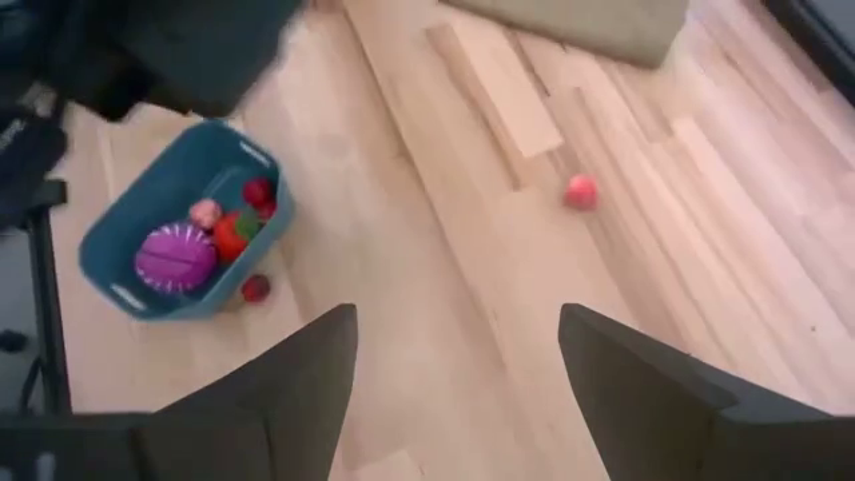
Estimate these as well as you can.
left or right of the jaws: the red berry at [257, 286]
From what I can see, left.

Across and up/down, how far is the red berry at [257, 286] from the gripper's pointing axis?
Move the gripper 5.8 inches left and 4.0 inches down.

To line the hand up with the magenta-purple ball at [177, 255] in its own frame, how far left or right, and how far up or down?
Go 8.0 inches left and 2.8 inches down.

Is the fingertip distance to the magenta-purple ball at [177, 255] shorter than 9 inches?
No.

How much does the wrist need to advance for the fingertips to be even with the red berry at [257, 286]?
8.7 inches from the fingertips.

